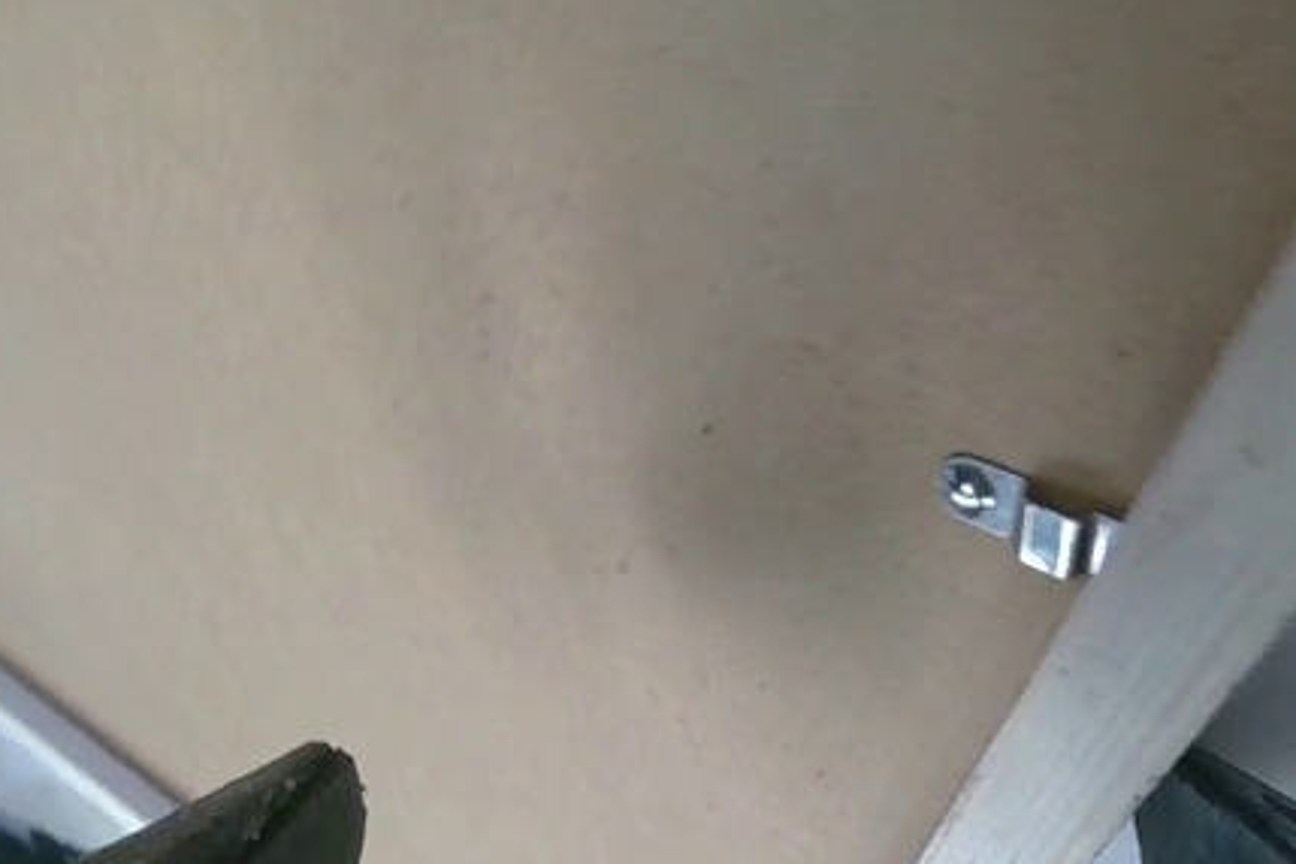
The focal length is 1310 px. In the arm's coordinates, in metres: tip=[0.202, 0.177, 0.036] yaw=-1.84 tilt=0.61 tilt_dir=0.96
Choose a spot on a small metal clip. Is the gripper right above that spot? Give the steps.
Small metal clip: at (1067, 542)
Spot straight below the gripper: (838, 662)
Offset right in the picture ≈ 0.026 m
Offset up in the picture ≈ 0.030 m
Picture right, in the arm's axes = (cos(yaw), sin(yaw)) = (cos(-1.84), sin(-1.84)) = (-0.266, -0.964)
Picture up, in the arm's axes = (-sin(yaw), cos(yaw)) = (0.964, -0.266)
Move = offset right × picture right + offset up × picture up = 0.026 × (-0.266, -0.964) + 0.030 × (0.964, -0.266) = (0.022, -0.033) m
Goal = tip + move = (0.202, 0.177) + (0.022, -0.033) = (0.224, 0.144) m
Distance to move = √(0.022² + (-0.033)²) = 0.040 m
Lined up (within 0.02 m)? 0.040 ≥ 0.02, so no
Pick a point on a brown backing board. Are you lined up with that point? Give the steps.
Brown backing board: at (367, 258)
Spot straight below the gripper: (838, 662)
Offset right in the picture ≈ -0.071 m
Offset up in the picture ≈ 0.036 m
Picture right, in the arm's axes = (cos(yaw), sin(yaw)) = (cos(-1.84), sin(-1.84)) = (-0.266, -0.964)
Picture up, in the arm's axes = (-sin(yaw), cos(yaw)) = (0.964, -0.266)
Move = offset right × picture right + offset up × picture up = -0.071 × (-0.266, -0.964) + 0.036 × (0.964, -0.266) = (0.054, 0.059) m
Goal = tip + move = (0.202, 0.177) + (0.054, 0.059) = (0.256, 0.236) m
Distance to move = √(0.054² + 0.059²) = 0.080 m
Lined up (within 0.02 m)? 0.080 ≥ 0.02, so no
